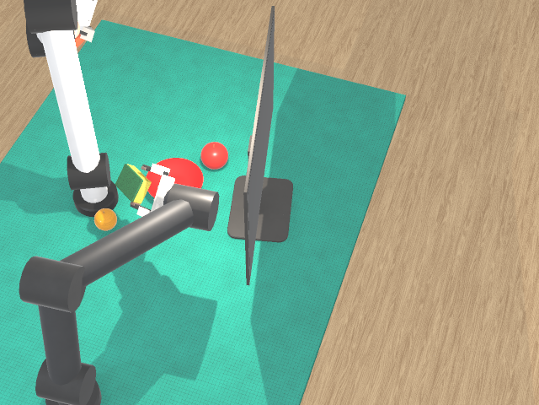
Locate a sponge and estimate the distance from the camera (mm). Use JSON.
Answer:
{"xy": [133, 183], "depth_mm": 2159}

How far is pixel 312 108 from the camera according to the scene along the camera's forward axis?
8.491 ft

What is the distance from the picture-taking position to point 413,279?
3.046 meters

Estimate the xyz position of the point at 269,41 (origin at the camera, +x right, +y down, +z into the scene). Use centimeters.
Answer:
(0.1, -40.5, 208.8)

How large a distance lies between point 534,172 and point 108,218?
187.5cm

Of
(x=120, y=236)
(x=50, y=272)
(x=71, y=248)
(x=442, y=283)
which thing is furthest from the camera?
(x=442, y=283)

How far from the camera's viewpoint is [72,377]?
1862 millimetres

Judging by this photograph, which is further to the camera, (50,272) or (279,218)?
(279,218)

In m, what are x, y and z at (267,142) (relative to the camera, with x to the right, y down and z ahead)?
(-0.006, -0.169, 2.318)

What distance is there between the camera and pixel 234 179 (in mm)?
2416

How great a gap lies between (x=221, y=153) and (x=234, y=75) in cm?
39.4

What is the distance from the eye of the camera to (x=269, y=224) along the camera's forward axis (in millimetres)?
2308

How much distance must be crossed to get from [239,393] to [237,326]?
185 mm

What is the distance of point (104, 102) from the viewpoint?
259.7 cm

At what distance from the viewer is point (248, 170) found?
1824 mm

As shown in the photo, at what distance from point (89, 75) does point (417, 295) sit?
1.384 metres

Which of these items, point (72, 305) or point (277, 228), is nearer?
point (72, 305)

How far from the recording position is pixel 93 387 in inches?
78.15
